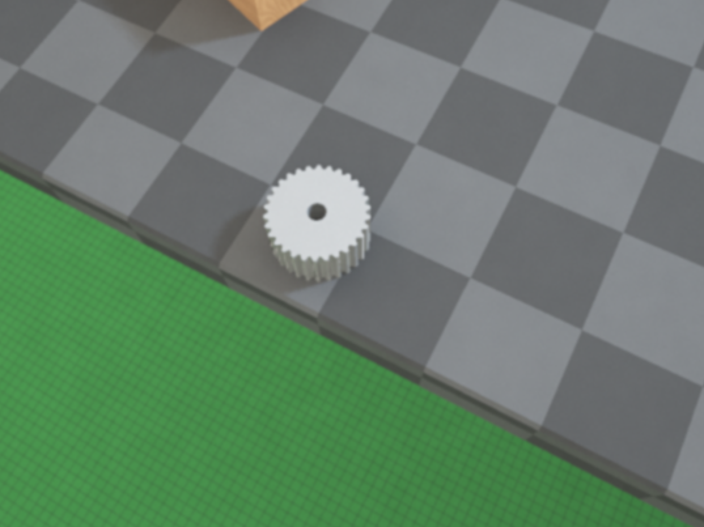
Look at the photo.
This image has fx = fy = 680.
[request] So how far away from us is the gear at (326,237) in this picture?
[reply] 28.2 cm
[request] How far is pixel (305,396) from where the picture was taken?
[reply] 96.7 cm
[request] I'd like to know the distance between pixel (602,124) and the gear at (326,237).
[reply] 14.8 cm
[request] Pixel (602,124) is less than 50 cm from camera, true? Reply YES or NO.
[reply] YES
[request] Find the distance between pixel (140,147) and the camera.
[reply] 32.8 cm
